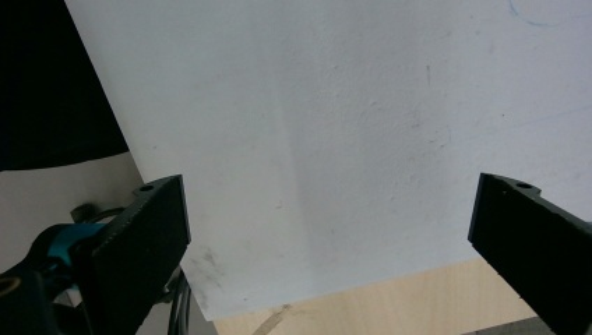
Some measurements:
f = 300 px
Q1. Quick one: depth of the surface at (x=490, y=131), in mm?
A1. 249 mm

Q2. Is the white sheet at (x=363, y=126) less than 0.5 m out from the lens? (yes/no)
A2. Yes

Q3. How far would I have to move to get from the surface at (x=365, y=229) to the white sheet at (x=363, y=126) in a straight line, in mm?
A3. 93 mm

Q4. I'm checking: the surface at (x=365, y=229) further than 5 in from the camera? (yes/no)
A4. Yes

